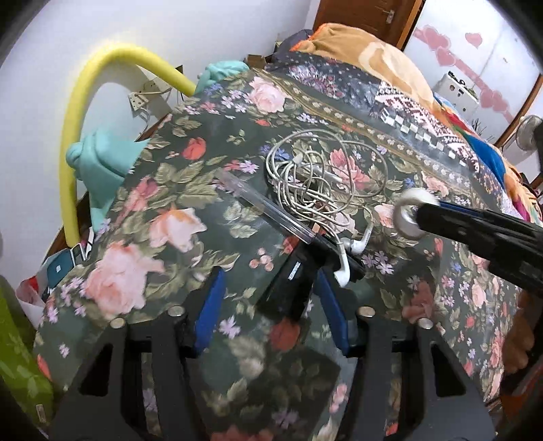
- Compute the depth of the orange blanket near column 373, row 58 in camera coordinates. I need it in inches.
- 11.8 inches from the camera.
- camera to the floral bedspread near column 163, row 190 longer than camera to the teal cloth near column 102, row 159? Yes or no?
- no
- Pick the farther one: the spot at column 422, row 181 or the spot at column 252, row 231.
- the spot at column 422, row 181
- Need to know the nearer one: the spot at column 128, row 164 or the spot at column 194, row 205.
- The closer one is the spot at column 194, row 205.
